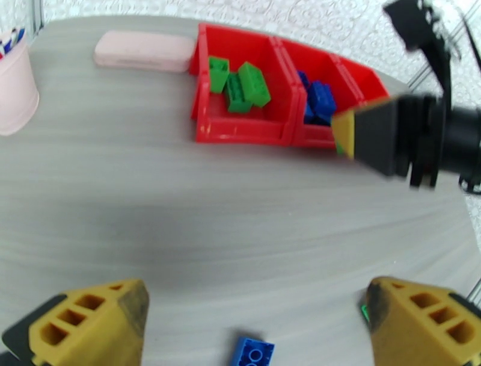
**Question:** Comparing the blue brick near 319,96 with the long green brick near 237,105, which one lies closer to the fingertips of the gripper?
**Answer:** long green brick

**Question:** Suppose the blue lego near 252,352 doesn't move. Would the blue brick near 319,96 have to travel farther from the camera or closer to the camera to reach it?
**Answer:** closer

